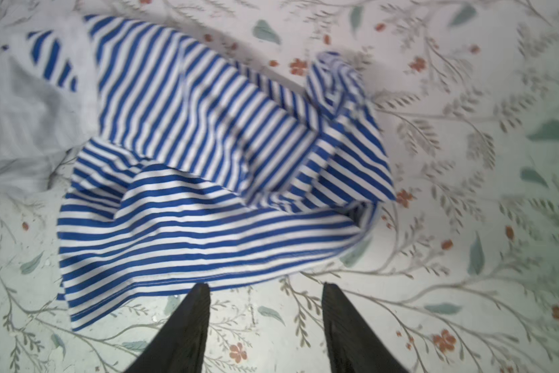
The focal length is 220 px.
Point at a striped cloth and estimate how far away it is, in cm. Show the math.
Pixel: (231, 177)
Endpoints: (73, 170), (374, 209)
Span in the image = sqrt((374 - 73)**2 + (209 - 170)**2) = 304 px
Real span ~ 24.7 cm
Distance = focal length * real span / span in the image = 220 * 24.7 / 304 = 17.9 cm
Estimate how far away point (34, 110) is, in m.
0.191
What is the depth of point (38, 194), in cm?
21.6
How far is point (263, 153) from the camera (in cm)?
17.3
